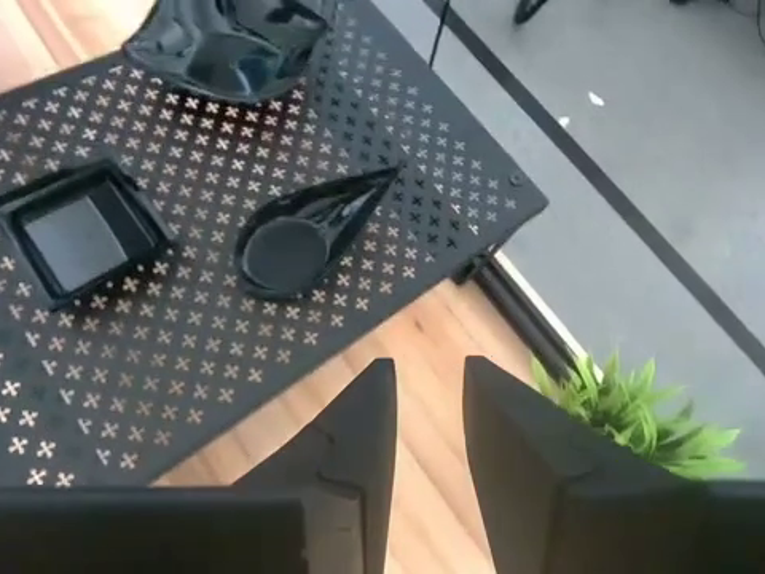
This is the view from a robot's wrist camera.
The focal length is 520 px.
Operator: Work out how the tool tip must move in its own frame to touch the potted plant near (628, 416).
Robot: Right by 0.120 meters, down by 0.105 meters, forward by 0.140 meters
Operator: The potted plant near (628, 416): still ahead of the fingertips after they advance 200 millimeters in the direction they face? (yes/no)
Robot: No
